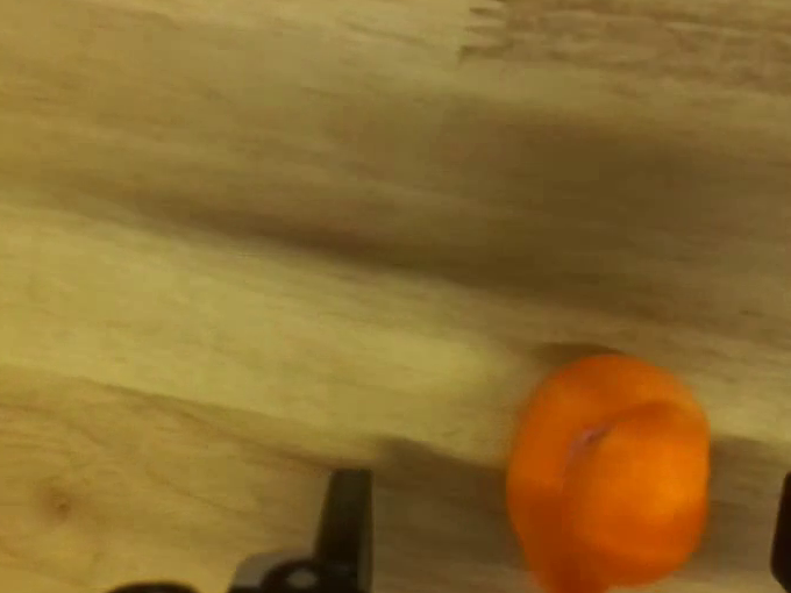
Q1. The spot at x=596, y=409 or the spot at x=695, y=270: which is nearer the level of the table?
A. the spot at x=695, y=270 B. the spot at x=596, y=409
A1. A

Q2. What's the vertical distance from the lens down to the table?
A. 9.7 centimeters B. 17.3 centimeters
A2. B

